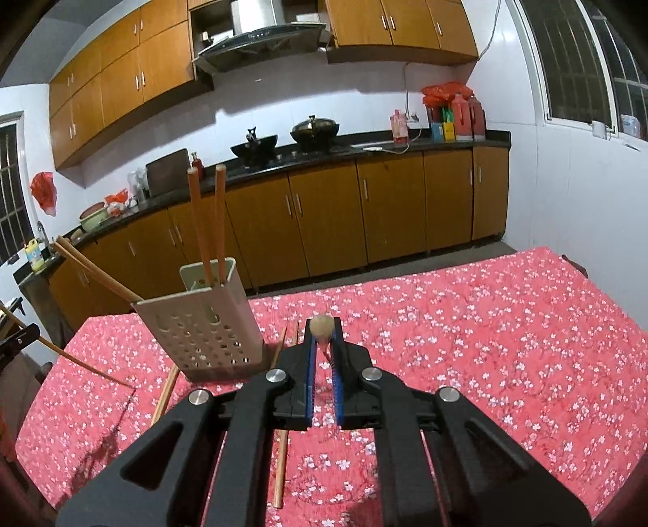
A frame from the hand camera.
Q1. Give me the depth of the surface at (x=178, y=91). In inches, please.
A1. Approx. 46 inches.

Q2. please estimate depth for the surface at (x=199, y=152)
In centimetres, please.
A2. Approx. 162 centimetres.

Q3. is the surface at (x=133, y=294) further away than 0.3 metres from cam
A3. No.

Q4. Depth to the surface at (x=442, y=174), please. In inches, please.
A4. Approx. 52 inches.

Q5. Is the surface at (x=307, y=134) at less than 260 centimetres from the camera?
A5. Yes.

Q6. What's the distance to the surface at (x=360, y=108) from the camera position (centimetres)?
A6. Approx. 160 centimetres.

